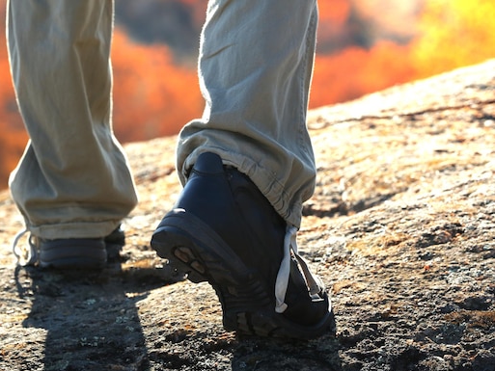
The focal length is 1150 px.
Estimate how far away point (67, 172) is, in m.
1.783
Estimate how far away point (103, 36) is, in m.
1.805
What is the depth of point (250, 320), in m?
1.362
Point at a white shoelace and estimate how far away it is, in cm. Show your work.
Position in the image: (287, 272)
Opposite edges: (287, 307), (290, 226)
Apparent span = sqrt((290 - 287)**2 + (307 - 226)**2) = 81 px
Actual span ~ 9.7 cm
Distance from the camera = focal length * actual span / apparent span = 1150 * 9.7 / 81 = 137.7 cm
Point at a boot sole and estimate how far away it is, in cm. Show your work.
Position in the image: (228, 279)
Opposite edges: (160, 224), (315, 337)
Apparent span = sqrt((315 - 160)**2 + (337 - 224)**2) = 192 px
Actual span ~ 22.0 cm
Distance from the camera = focal length * actual span / apparent span = 1150 * 22.0 / 192 = 131.8 cm
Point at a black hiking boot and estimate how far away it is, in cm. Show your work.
Position in the image: (241, 253)
Opposite edges: (185, 186), (309, 336)
Apparent span = sqrt((309 - 185)**2 + (336 - 186)**2) = 195 px
Actual span ~ 22.7 cm
Distance from the camera = focal length * actual span / apparent span = 1150 * 22.7 / 195 = 133.9 cm
